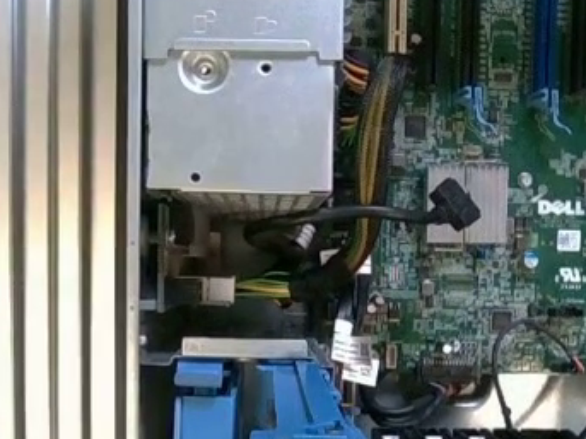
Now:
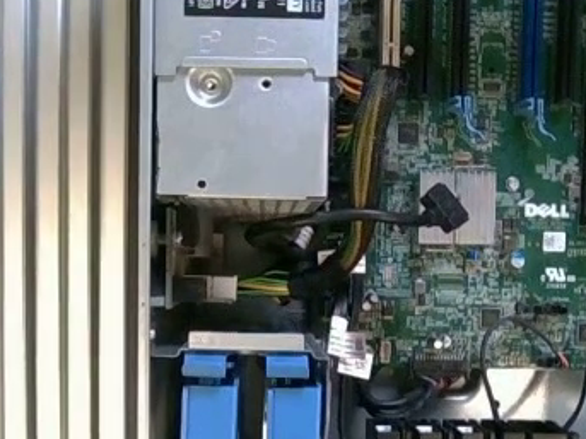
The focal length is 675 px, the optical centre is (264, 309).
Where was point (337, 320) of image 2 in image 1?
[341, 323]
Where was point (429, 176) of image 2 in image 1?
[438, 172]
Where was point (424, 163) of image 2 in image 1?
[432, 157]
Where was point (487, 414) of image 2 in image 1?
[500, 422]
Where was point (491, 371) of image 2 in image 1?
[502, 377]
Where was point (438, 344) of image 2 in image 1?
[447, 348]
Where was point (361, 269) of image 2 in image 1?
[366, 269]
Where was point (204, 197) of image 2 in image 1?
[198, 191]
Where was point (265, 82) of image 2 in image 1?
[265, 67]
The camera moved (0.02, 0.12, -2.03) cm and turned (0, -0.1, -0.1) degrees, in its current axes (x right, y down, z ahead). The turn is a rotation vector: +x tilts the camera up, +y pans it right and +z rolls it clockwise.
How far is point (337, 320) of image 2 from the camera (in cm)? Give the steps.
Same point in image 1: (341, 323)
Lens distortion: small
With the camera's turn undone = (341, 323) rotated by (0, 0.1, 0.1) degrees = (342, 323)
Parallax in x = 342 - 337 = 5 px, too small to triangulate
Estimated depth: about 34.2 cm
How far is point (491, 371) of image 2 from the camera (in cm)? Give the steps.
Same point in image 1: (502, 377)
Lens distortion: small
With the camera's turn undone = (502, 377) rotated by (0, 0.1, 0.1) degrees = (503, 377)
Parallax in x = 503 - 491 = 12 px
Pixels from centre = 503 - 264 = 239 px
Depth = (focal length * move right - pixels from centre * move ahead) / parallax = (675 * 0.02 - 239 * (-2.03)) / 12 = (13.5 - (-485.17)) / 12 = 498.67 / 12 = 41.6 cm
